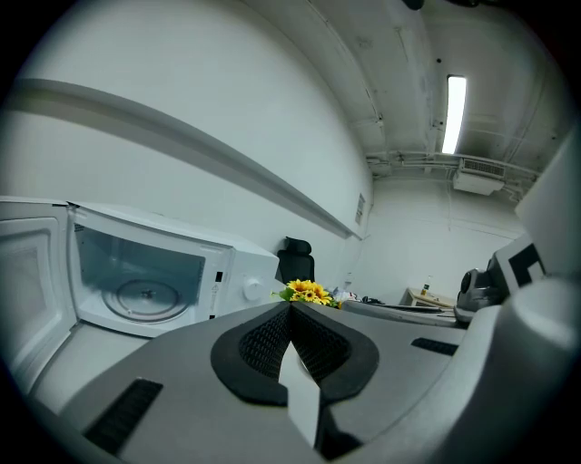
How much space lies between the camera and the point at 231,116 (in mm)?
645

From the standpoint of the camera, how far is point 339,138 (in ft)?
5.142

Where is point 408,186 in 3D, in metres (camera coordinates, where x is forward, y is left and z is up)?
(2.467, -2.702, 1.125)

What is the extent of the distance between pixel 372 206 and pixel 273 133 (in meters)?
2.977

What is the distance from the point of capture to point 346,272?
9.180 feet

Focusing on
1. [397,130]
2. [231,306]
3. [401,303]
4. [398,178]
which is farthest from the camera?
[398,178]

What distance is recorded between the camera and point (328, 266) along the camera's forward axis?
2.210 meters

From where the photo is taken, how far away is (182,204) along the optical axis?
70.5cm

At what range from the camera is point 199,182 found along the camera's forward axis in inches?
29.60

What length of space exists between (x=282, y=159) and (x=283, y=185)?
0.223m

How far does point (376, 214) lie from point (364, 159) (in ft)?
4.179

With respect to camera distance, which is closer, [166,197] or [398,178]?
[166,197]

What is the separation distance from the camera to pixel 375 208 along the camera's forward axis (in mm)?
2926

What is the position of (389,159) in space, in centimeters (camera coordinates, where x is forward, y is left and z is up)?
(212.6, -194.8, 147.3)

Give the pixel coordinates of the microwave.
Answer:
[154,281]

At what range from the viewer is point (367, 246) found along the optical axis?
9.498 ft

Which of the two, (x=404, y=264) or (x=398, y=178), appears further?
(x=398, y=178)

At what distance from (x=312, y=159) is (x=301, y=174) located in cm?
24.1
